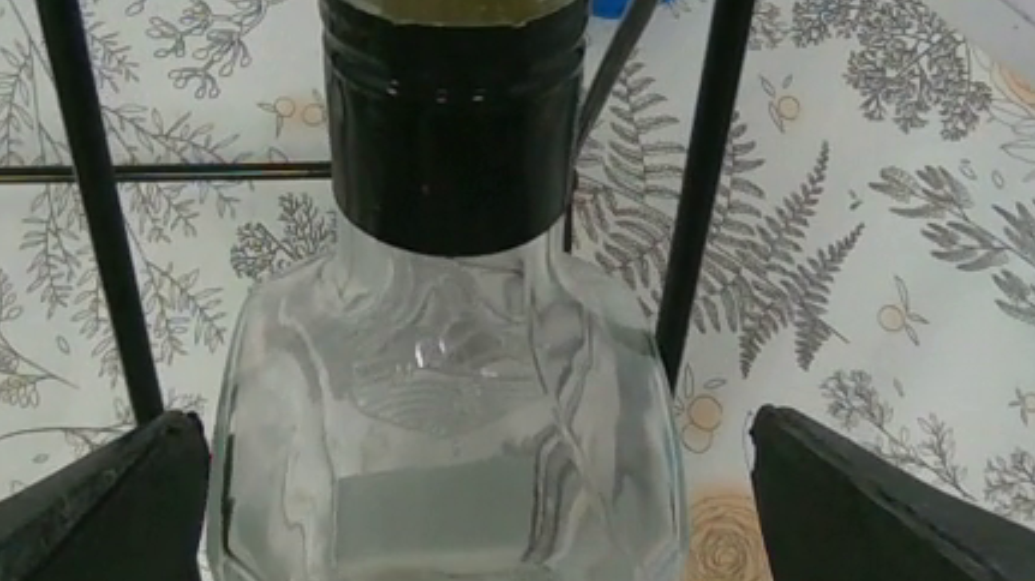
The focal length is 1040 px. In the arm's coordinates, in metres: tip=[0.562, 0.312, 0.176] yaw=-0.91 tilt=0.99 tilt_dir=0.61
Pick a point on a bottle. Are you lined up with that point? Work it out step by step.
Bottle: at (447, 488)
Spot straight below the gripper: (477, 429)
Offset right in the image ≈ -0.005 m
Offset up in the image ≈ -0.006 m
Image right, in the arm's axes = (cos(yaw), sin(yaw)) = (cos(-0.91), sin(-0.91)) = (0.614, -0.790)
Image up, in the arm's axes = (-sin(yaw), cos(yaw)) = (0.790, 0.614)
Move = offset right · image right + offset up · image up = -0.005 · (0.614, -0.790) + (-0.006) · (0.790, 0.614) = (-0.008, 0.000) m
Goal = tip + move = (0.562, 0.312) + (-0.008, 0.000) = (0.554, 0.312) m
Length of the move = √((-0.008)² + 0.000²) = 0.008 m
Lined up (within 0.02 m)? 0.008 < 0.02, so yes
